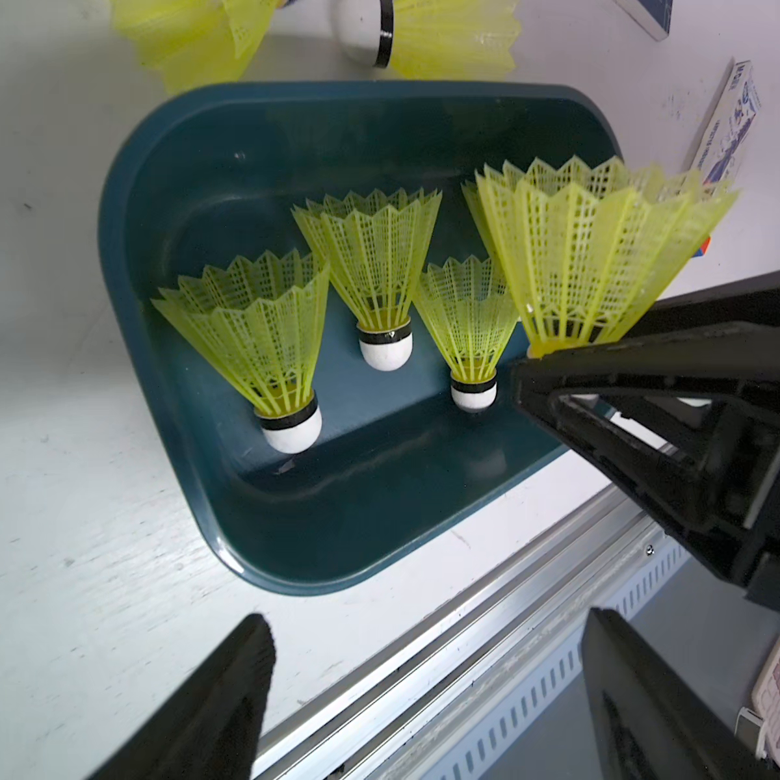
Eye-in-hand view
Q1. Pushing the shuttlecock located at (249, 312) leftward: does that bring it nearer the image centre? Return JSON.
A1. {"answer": "no"}

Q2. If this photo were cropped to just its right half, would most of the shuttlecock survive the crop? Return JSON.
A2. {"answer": "no"}

